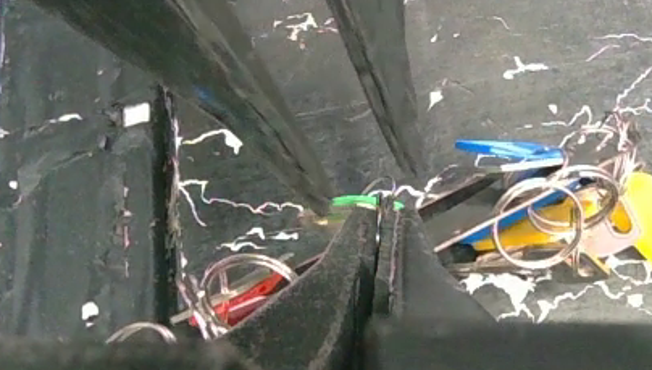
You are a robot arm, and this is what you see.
Need depth of point [286, 49] from the camera. Report lengths in centimetres. -> The camera is 27.3 centimeters from point [286, 49].
What's the distance from my viewpoint to point [583, 277] in centimetres? -> Close to 22.0 centimeters.
Can you measure point [480, 231] to point [234, 228] in centimetres? -> About 8.5 centimeters.
Find the depth of point [234, 228]. Report lengths in centimetres. -> Around 25.1 centimeters.
